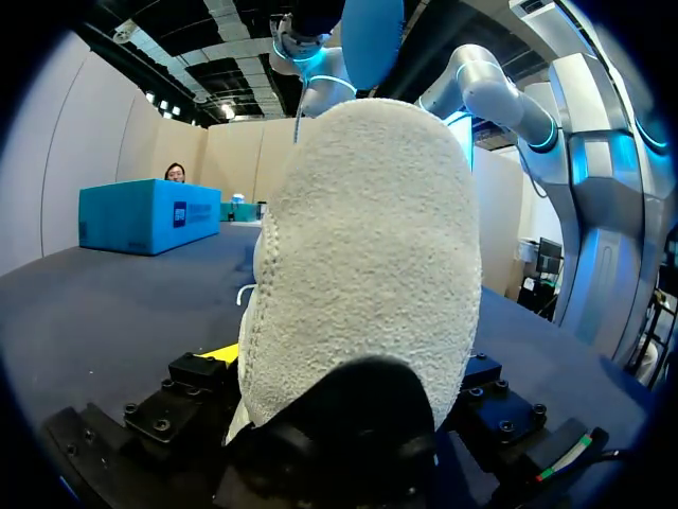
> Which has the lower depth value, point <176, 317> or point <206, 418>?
Point <206, 418>
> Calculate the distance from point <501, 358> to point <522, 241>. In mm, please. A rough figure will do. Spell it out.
Two thousand nine hundred fifty-seven millimetres
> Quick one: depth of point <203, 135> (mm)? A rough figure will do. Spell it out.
Two thousand one hundred seventy-nine millimetres
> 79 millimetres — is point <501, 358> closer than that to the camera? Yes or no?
No
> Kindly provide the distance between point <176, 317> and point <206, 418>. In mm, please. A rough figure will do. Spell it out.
One hundred forty-seven millimetres
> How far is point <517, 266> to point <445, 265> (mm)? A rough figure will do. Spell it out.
Three thousand one hundred forty-six millimetres
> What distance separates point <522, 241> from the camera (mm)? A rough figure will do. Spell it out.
Two thousand ninety-nine millimetres
